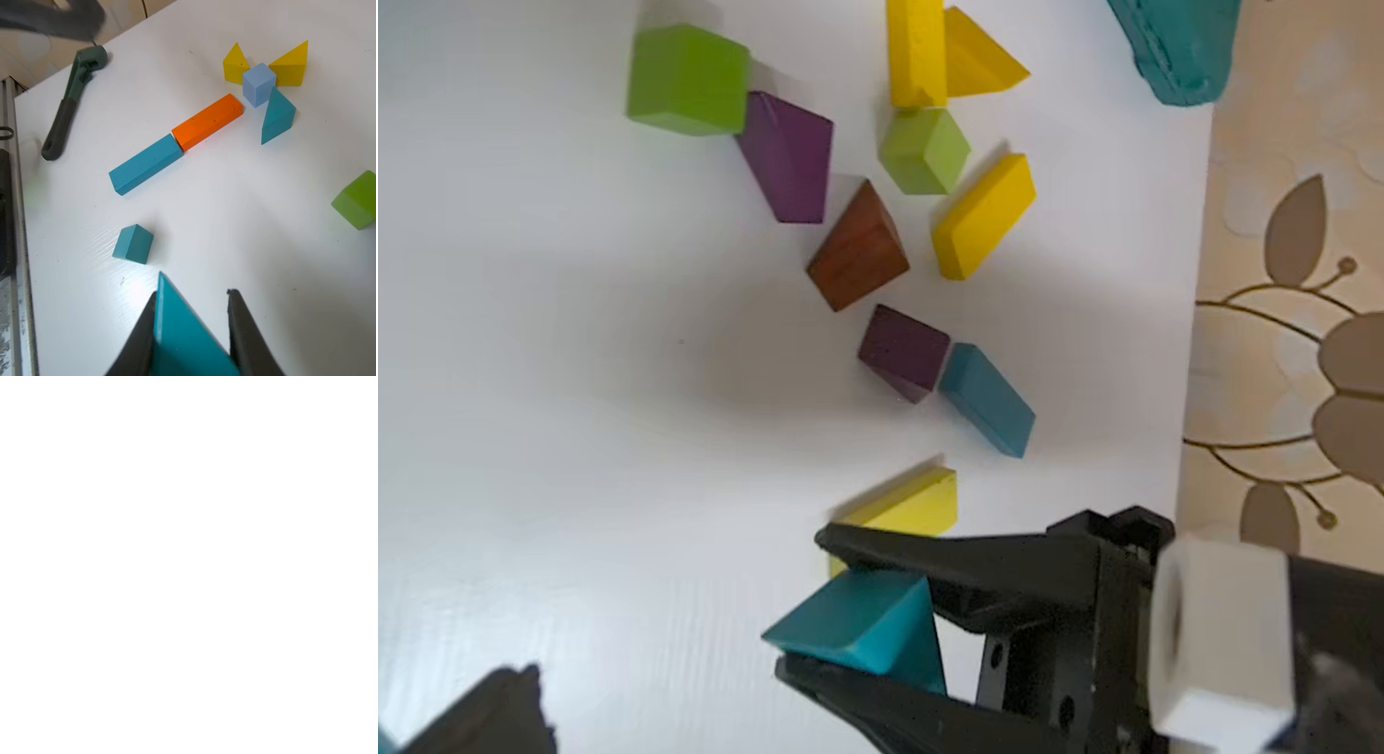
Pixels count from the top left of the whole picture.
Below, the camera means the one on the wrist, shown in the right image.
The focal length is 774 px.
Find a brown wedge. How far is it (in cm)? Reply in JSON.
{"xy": [859, 249], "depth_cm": 35.2}
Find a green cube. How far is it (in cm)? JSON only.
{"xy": [687, 82], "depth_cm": 26.0}
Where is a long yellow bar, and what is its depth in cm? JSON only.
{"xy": [913, 3], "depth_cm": 37.7}
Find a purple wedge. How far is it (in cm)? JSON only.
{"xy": [788, 159], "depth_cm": 30.3}
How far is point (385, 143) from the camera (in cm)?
21.8
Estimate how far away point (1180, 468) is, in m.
0.76
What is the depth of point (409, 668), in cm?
23.1
